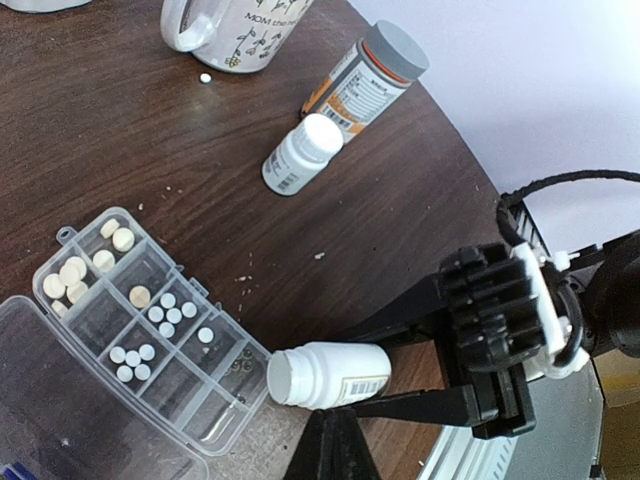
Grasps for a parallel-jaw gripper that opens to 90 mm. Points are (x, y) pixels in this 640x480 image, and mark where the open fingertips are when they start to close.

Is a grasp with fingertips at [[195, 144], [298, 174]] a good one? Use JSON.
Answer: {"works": false, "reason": "finger_hits_object"}

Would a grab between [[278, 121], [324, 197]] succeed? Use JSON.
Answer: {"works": true}

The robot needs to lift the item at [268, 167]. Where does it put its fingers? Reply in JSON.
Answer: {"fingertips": [[270, 131], [327, 184]]}

